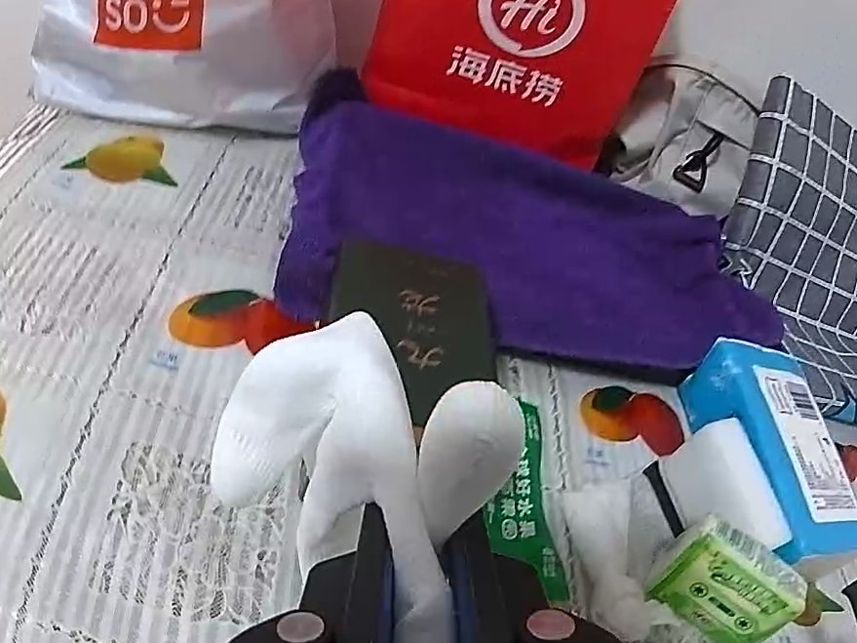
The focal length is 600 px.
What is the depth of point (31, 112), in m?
0.391
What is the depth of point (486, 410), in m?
0.111
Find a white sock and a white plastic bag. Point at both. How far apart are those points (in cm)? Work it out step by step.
White sock: at (475, 435), depth ~ 10.9 cm
White plastic bag: at (182, 8), depth ~ 32.6 cm
Difference across the image ~ 29.7 cm
Depth difference = 32.6 - 10.9 = 21.7 cm
Total distance = sqrt(difference across the image**2 + depth difference**2) = sqrt(29.7**2 + 21.7**2) = 36.8 cm
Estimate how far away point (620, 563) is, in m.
0.280
